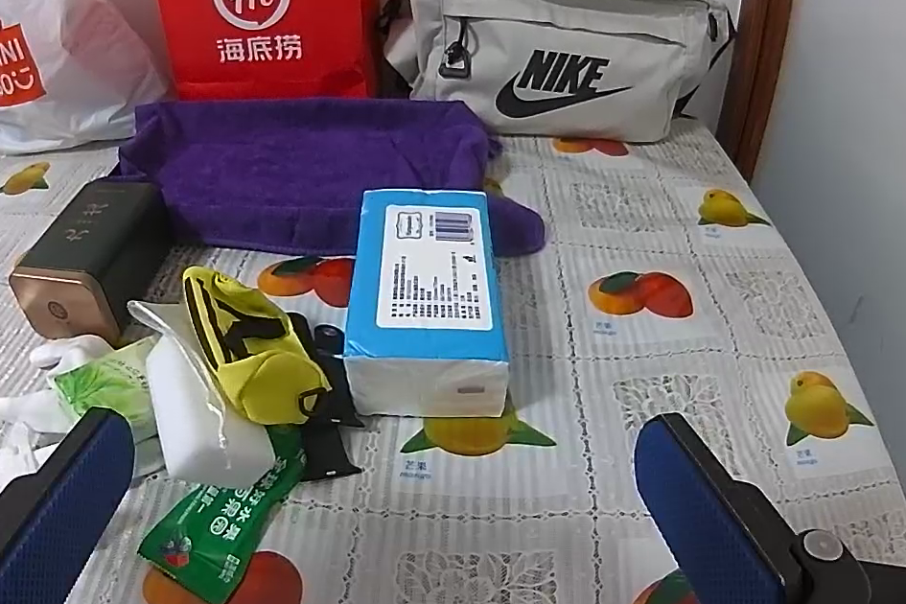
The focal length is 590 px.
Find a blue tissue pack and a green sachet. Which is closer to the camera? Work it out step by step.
Blue tissue pack: pixel (423, 317), depth ≈ 32.4 cm
Green sachet: pixel (205, 542), depth ≈ 26.9 cm
Depths: 26.9 < 32.4
Closer to the camera: green sachet
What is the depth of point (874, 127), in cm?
44.5
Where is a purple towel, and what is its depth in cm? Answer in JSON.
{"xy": [253, 174], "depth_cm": 55.8}
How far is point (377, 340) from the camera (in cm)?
31.4
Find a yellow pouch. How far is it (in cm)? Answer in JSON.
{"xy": [268, 378], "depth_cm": 29.0}
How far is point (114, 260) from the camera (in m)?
0.379
